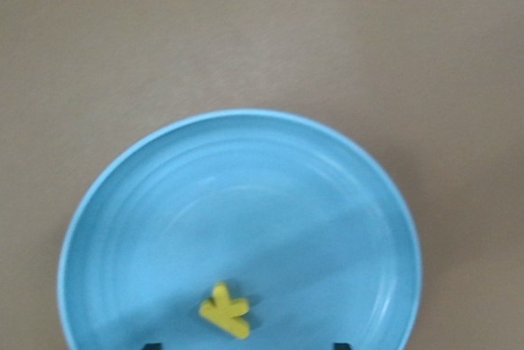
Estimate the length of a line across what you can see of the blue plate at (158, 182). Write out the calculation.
Actual size ≈ 19.6 cm
Edges: (58, 273), (421, 273)
Apparent size = 421 - 58 = 363 px
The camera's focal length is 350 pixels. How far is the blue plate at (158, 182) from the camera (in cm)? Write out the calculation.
Depth = focal length * actual size / apparent size = 350 * 19.6 / 363 = 18.9 cm
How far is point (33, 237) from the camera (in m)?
0.196
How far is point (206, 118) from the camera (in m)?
0.172
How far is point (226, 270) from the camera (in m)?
0.206
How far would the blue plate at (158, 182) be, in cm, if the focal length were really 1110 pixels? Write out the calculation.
Depth = focal length * actual size / apparent size = 1110 * 19.6 / 363 = 59.9 cm
